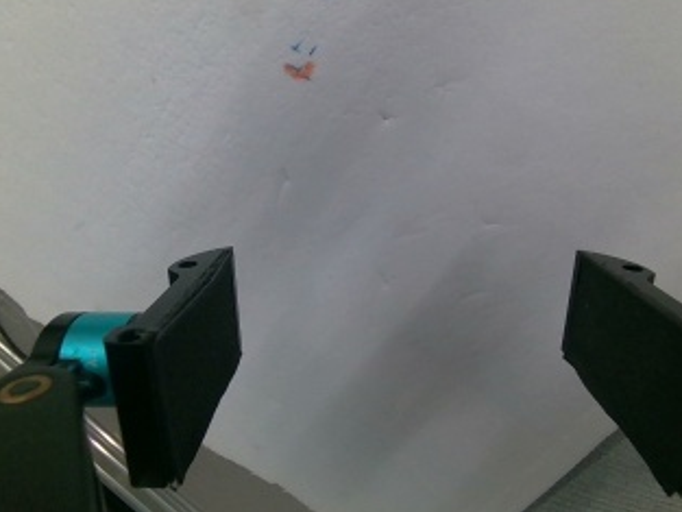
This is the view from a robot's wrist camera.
In camera coordinates, the point at (x=578, y=218) has a depth of 0.146 meters.
Along the camera's viewing axis, the point at (x=264, y=157) is 0.159 meters out.
The estimated depth of the point at (x=201, y=238) from the camera is 0.169 meters.
The segment joining the point at (x=22, y=88) and the point at (x=578, y=218) has a length of 0.195 meters.
The point at (x=22, y=88) has a depth from the camera of 0.170 meters.
The depth at the point at (x=195, y=18) is 0.153 meters.
The camera is separated from the point at (x=441, y=116) by 0.146 meters.
In this image, the depth of the point at (x=456, y=421) is roughly 0.169 meters.
